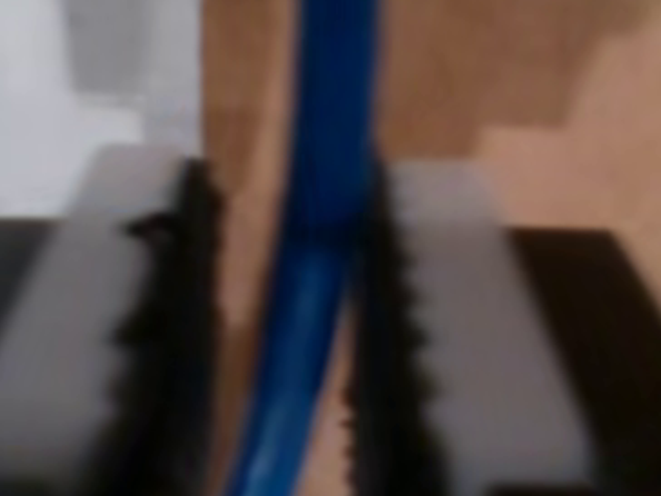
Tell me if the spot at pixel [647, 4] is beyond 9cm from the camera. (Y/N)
Y
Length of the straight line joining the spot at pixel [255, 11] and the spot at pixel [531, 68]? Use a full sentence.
The direct distance between the spot at pixel [255, 11] and the spot at pixel [531, 68] works out to 3.9cm.
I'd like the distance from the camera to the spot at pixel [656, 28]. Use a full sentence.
The spot at pixel [656, 28] appears at a camera distance of 14.9cm.
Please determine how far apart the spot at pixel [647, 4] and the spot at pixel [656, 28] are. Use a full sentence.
The spot at pixel [656, 28] lies at a distance from the spot at pixel [647, 4] of about 0.4cm.
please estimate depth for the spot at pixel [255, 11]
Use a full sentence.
The camera sees the spot at pixel [255, 11] at a depth of 15.3cm.
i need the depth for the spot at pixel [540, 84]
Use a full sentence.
From where the picture was taken, the spot at pixel [540, 84] is about 15.4cm away.
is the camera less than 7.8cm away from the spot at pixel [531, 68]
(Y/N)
N
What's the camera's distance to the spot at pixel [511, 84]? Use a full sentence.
Measured from the camera, the spot at pixel [511, 84] is 15.4cm away.
